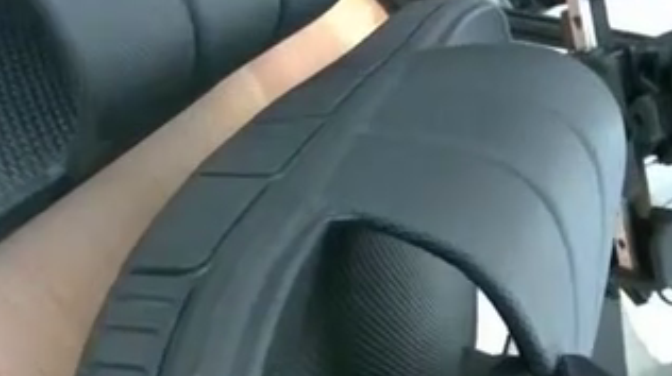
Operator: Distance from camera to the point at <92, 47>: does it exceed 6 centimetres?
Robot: Yes
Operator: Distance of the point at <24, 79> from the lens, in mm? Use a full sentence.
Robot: Seen from the camera, the point at <24, 79> lies at a depth of 114 millimetres.
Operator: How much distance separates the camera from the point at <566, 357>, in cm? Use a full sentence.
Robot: In camera coordinates, the point at <566, 357> has a depth of 9 centimetres.
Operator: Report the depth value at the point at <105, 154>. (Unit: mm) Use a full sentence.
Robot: From the lens, the point at <105, 154> is about 123 millimetres away.
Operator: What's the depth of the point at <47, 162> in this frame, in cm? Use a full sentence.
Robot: The point at <47, 162> lies at roughly 12 centimetres from the camera.
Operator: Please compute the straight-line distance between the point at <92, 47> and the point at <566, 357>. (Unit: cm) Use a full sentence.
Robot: In the real scene, the point at <92, 47> and the point at <566, 357> are separated by 8 centimetres, point to point.
